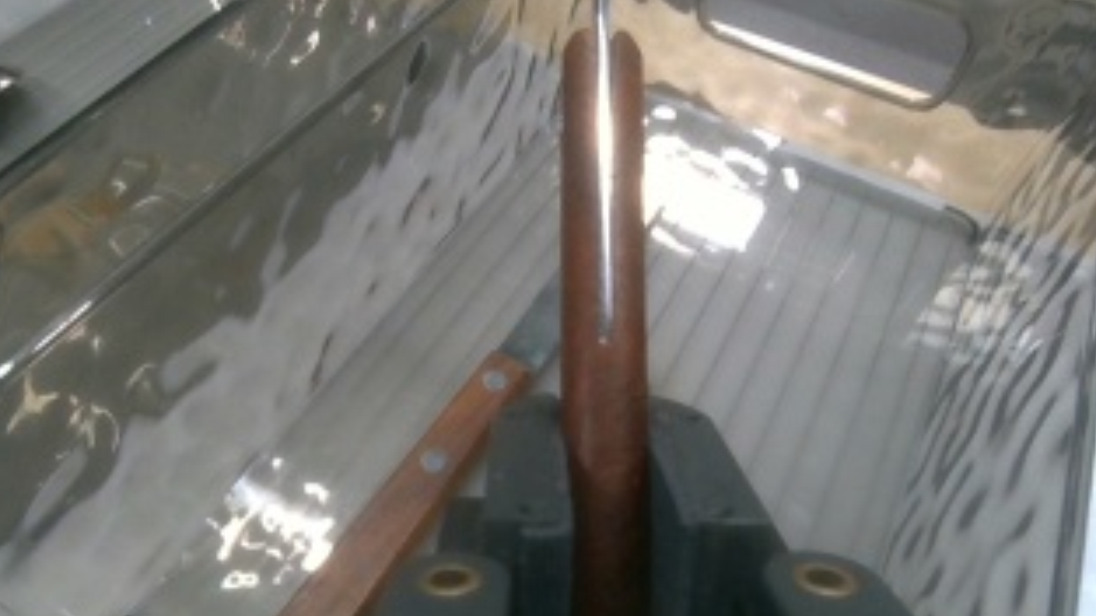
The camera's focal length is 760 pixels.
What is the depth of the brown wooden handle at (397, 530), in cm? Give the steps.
True span ≈ 1.4 cm
Opposite edges: (368, 507), (415, 545)
Span in the image = sqrt((415 - 368)^2 + (545 - 507)^2) = 60 px
Distance = focal length * true span / span in the image = 760 * 1.4 / 60 = 17.7 cm
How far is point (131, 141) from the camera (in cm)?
15.7
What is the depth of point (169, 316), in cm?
14.1
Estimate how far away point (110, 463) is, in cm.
14.2
